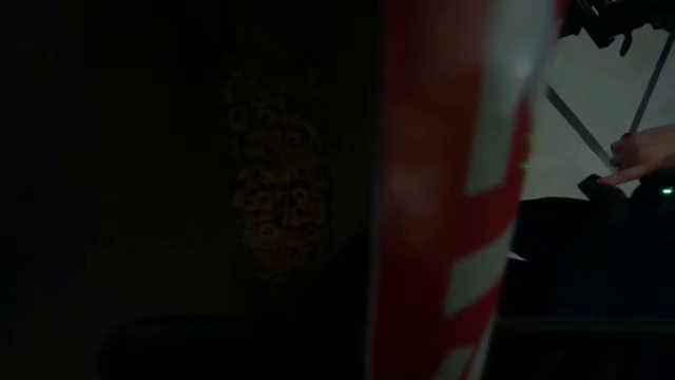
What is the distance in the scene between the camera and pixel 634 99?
228.7 cm

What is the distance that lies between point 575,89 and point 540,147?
0.479 m

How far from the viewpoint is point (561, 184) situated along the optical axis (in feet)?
6.588

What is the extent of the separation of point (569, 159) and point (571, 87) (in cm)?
43.8

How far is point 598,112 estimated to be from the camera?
2135 mm

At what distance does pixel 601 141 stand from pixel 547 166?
0.531 metres

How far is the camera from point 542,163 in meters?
1.940

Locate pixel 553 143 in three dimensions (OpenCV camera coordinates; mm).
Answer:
(1243, -291, 1971)

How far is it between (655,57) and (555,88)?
1087 mm

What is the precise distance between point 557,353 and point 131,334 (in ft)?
0.147

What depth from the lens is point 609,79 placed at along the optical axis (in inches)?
85.82

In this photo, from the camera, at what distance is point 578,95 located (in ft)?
6.751

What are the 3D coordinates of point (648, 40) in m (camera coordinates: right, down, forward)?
(2.130, -1.052, 2.338)

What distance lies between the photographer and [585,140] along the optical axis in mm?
2088

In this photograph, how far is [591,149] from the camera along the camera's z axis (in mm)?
2114

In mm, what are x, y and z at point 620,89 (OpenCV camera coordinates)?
(1852, -684, 2225)

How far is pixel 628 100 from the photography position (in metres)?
2.260
